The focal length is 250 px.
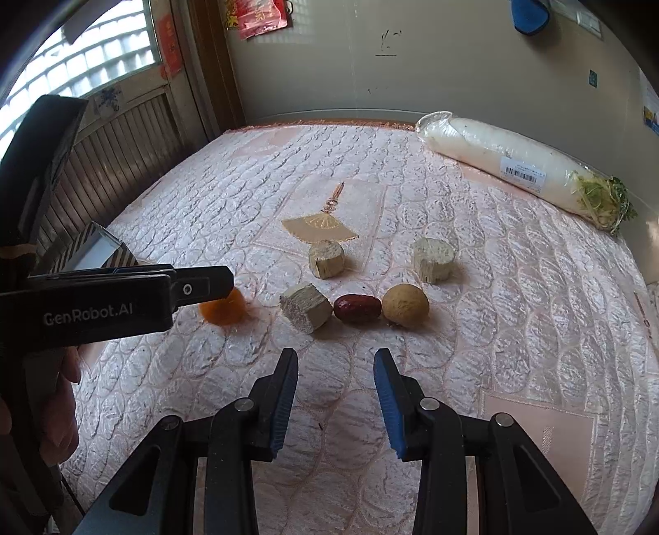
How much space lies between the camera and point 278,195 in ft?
0.887

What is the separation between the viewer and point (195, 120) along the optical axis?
0.540 meters

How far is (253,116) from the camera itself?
2.155 ft

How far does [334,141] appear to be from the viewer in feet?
1.196

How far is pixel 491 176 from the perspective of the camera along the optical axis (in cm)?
26.0

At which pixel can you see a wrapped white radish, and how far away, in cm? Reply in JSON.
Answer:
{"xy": [514, 164], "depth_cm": 21.6}

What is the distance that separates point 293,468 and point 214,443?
74mm

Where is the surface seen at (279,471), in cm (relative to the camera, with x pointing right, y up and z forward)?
(-2.7, -9.5, 10.8)

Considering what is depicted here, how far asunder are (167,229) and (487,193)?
1.287 ft

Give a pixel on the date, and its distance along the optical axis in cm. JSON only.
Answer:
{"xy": [356, 309], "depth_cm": 15.1}

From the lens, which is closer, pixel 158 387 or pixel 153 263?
pixel 158 387

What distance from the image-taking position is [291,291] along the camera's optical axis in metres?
0.150

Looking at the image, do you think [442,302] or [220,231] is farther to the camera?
[220,231]

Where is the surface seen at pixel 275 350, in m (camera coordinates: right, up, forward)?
(-0.035, -0.037, 0.154)

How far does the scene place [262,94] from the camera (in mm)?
585

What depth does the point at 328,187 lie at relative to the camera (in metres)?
0.269

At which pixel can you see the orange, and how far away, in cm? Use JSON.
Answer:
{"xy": [222, 310], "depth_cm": 15.8}

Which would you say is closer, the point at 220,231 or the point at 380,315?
the point at 380,315

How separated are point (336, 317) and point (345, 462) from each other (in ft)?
0.296

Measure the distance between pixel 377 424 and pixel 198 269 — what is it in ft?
0.409
